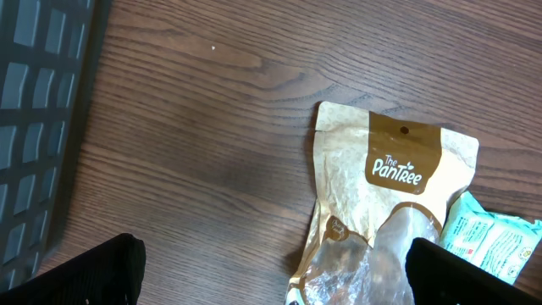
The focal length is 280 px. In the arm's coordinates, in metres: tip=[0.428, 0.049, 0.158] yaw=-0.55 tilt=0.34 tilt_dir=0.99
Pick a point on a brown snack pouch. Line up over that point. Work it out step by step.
Brown snack pouch: at (394, 164)
Spot straight below the gripper: (269, 169)
Offset right in the picture ≈ 0.104 m
Offset up in the picture ≈ 0.011 m
Picture right, in the arm's axes = (cos(yaw), sin(yaw)) = (cos(-0.55), sin(-0.55)) = (0.853, -0.523)
Picture up, in the arm's axes = (-sin(yaw), cos(yaw)) = (0.523, 0.853)
Move = offset right × picture right + offset up × picture up = 0.104 × (0.853, -0.523) + 0.011 × (0.523, 0.853) = (0.094, -0.045) m
New position = tip + move = (0.428, 0.049) + (0.094, -0.045) = (0.522, 0.004) m
Length of the move = √(0.094² + (-0.045)²) = 0.104 m
Lined up before moving (within 0.02 m)? 0.104 ≥ 0.02, so no
